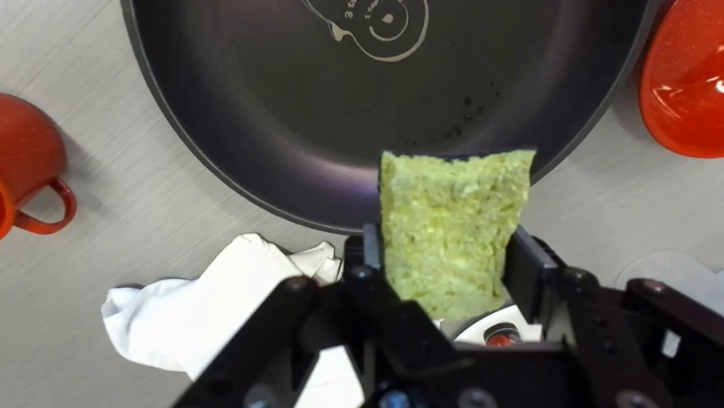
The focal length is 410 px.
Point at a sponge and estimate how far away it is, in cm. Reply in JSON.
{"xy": [457, 215], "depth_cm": 14.4}
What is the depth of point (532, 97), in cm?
32.8
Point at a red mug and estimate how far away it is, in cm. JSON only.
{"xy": [26, 153], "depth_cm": 29.0}
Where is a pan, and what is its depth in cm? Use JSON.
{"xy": [350, 99], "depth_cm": 32.5}
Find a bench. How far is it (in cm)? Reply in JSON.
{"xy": [61, 306], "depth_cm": 43.8}
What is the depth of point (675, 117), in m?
0.332
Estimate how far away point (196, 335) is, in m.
0.403
